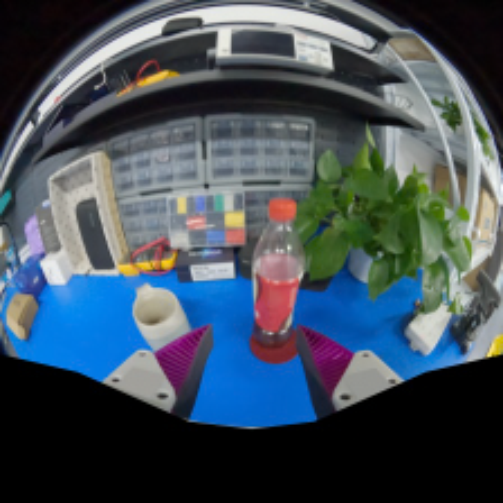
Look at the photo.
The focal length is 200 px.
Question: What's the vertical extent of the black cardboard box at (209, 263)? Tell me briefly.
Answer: It stands 6 cm high.

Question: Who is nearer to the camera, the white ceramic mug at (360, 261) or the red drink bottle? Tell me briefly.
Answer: The nearer one is the red drink bottle.

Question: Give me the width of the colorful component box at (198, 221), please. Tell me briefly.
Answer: I'd put it at 13 cm.

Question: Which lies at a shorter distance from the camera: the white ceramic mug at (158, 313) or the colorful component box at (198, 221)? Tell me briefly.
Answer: Looks like the white ceramic mug.

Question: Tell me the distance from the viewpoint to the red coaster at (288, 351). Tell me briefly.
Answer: Around 29 cm.

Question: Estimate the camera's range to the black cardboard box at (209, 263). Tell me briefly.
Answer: The camera is 43 cm from the black cardboard box at (209, 263).

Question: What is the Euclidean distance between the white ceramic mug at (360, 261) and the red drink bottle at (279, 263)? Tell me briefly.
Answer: Close to 33 cm.

